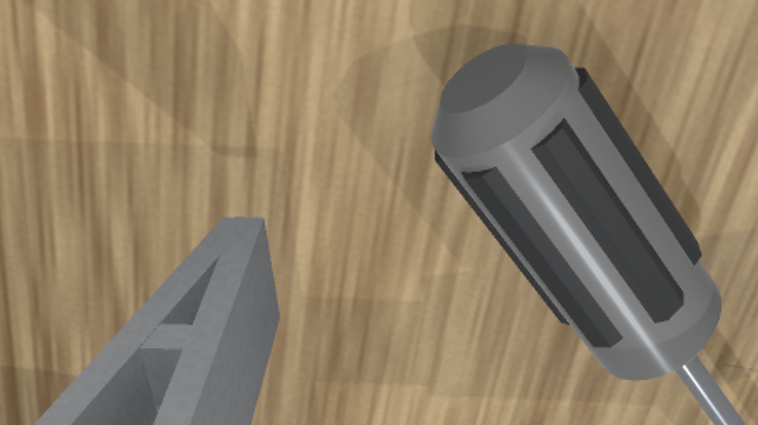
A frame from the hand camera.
In the photo, the screwdriver is found to the left of the gripper.
